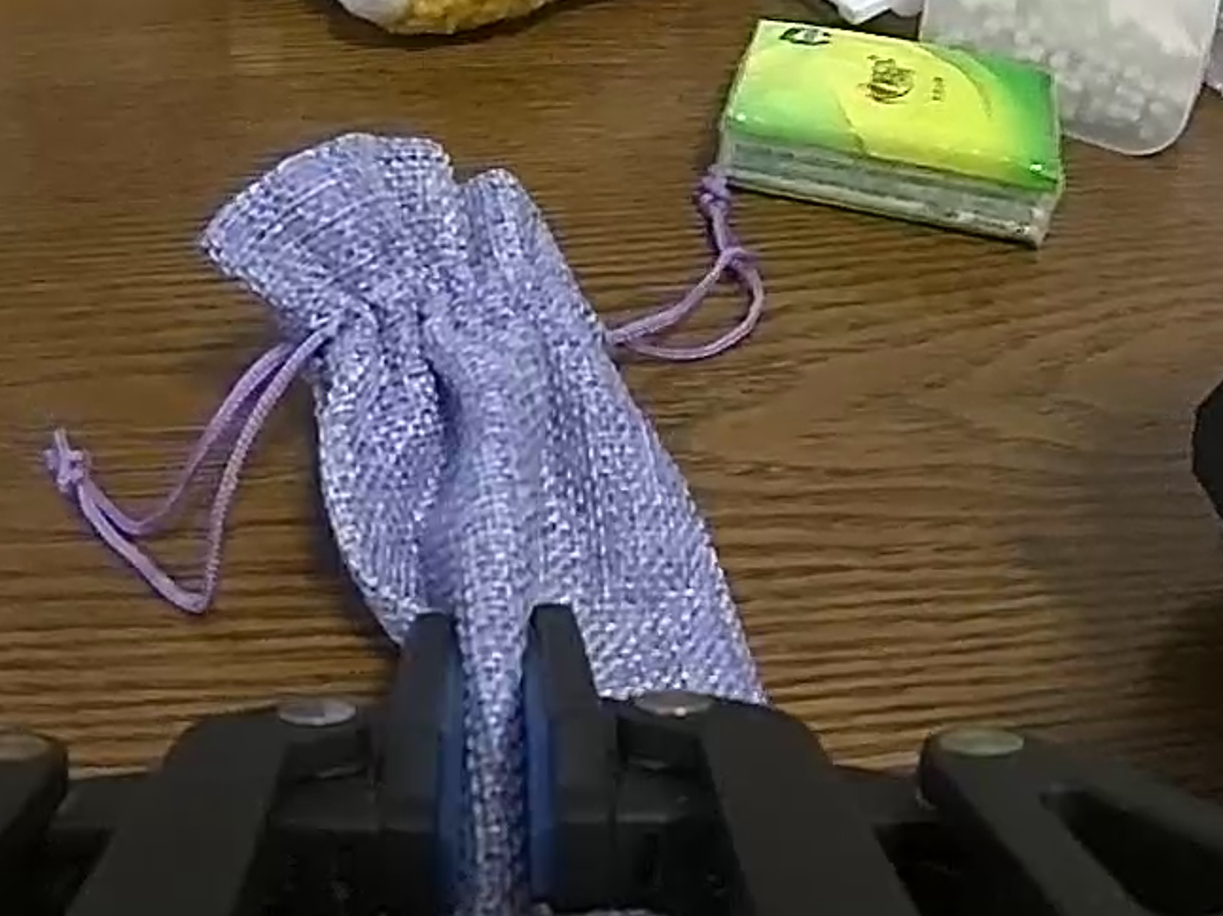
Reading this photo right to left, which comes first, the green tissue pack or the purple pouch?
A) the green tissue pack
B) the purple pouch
A)
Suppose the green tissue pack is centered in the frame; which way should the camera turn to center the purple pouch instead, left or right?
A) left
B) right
A)
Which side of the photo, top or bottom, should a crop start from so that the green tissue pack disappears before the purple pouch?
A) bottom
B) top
B)
